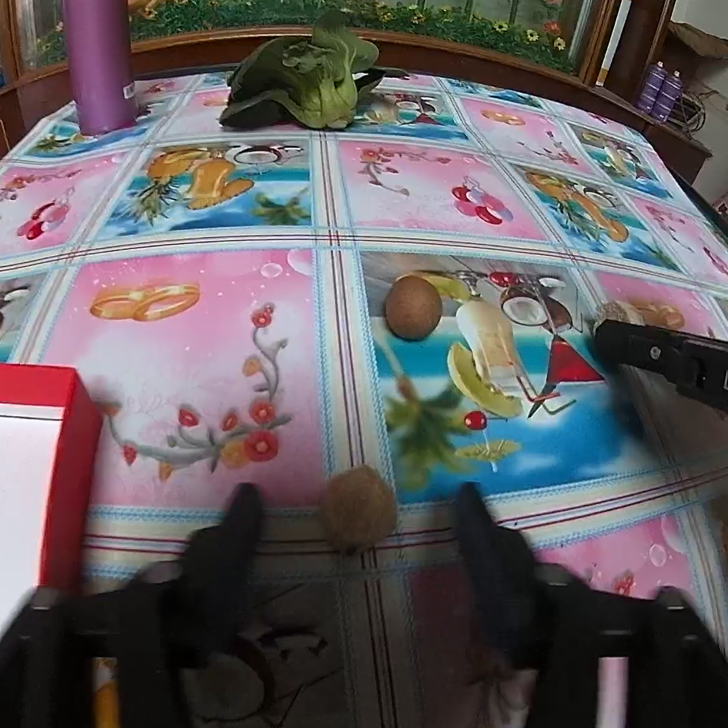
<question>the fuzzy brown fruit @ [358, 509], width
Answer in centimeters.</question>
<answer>Looks like 2.2 cm.</answer>
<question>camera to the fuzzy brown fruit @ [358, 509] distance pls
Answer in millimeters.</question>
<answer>Close to 113 mm.</answer>
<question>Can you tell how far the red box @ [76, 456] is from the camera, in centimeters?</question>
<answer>Estimated at 10.9 cm.</answer>
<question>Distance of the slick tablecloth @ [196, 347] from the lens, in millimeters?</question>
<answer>It's 159 mm away.</answer>
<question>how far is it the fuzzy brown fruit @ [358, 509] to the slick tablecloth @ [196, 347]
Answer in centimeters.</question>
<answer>Somewhere around 9.3 cm.</answer>
